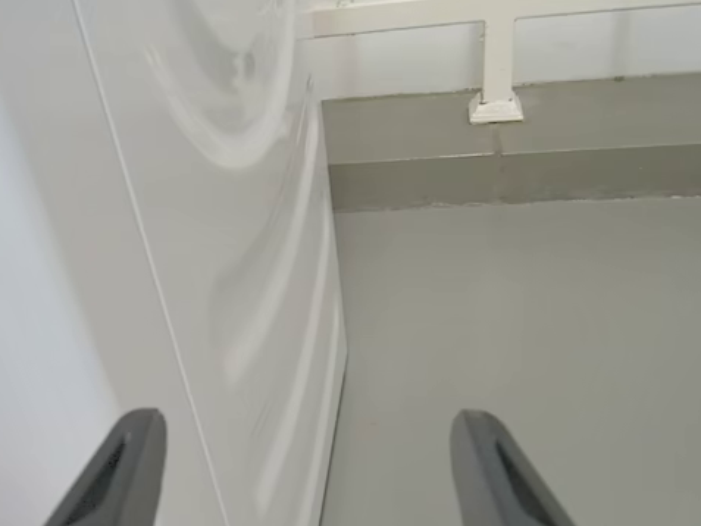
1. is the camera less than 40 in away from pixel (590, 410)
Yes
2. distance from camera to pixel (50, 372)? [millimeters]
Its depth is about 209 mm.
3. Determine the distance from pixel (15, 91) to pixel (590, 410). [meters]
Close to 0.600 m.
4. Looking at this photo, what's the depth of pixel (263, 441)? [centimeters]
39.4 cm or so.
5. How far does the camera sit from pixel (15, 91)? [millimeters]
I'd say 172 mm.
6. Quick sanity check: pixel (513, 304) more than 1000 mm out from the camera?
No
